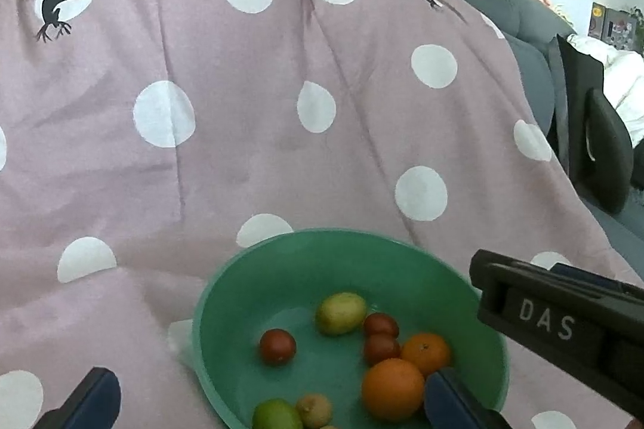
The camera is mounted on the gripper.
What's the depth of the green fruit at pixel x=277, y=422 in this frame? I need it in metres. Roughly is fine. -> 0.22 metres
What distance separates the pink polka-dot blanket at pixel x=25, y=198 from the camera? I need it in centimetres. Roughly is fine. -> 31 centimetres
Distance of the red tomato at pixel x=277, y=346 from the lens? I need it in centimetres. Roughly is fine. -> 28 centimetres
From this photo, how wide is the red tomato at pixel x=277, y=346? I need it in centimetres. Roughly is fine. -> 3 centimetres
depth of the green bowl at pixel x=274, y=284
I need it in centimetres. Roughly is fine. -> 30 centimetres
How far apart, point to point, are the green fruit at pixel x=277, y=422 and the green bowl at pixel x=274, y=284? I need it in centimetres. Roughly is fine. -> 12 centimetres
